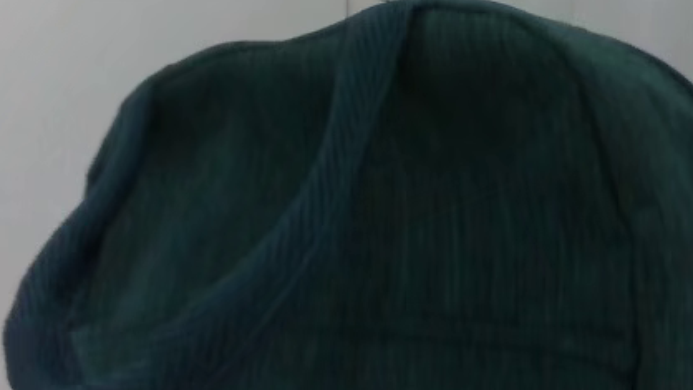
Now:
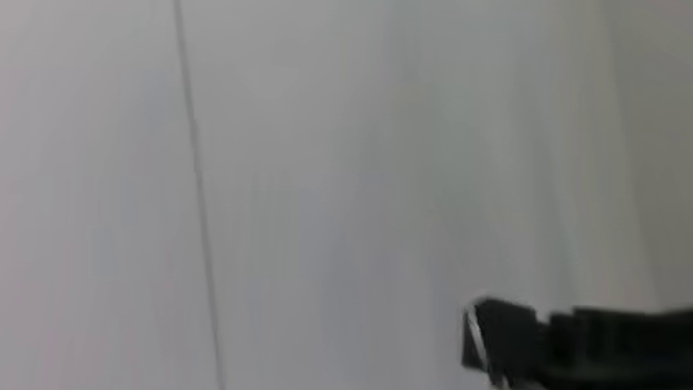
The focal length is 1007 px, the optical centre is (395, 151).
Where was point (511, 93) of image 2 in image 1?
out of view
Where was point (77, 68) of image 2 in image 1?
out of view
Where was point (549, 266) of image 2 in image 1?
[683, 12]
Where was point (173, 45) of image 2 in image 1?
out of view
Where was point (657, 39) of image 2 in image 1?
out of view
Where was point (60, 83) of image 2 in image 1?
out of view
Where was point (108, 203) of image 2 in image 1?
out of view
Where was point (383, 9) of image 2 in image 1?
out of view
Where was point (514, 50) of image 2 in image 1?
out of view
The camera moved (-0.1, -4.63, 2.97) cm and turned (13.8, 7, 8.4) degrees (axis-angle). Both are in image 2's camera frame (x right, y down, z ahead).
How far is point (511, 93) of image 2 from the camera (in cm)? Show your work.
In image 1: out of view, so can't triangulate
Depth by eye ≈ 125.1 cm
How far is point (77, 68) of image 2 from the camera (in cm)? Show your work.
In image 1: out of view, so can't triangulate
Depth by eye ≈ 61.3 cm
